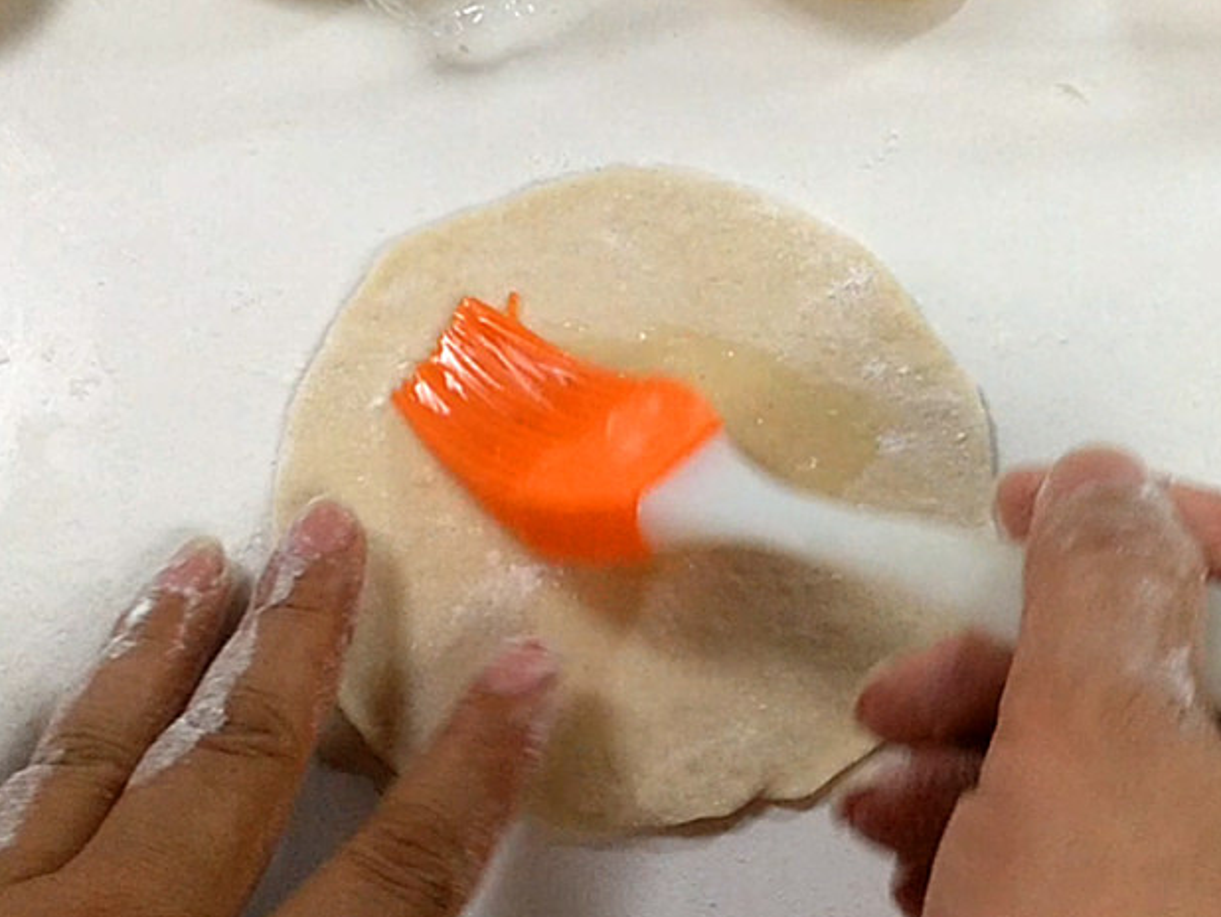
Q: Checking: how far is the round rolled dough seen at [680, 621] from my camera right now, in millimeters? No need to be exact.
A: 435
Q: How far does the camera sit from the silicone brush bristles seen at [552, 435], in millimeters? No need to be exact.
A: 421
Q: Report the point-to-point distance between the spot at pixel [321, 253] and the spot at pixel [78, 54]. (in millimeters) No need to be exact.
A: 61
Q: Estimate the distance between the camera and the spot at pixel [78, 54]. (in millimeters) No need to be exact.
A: 469
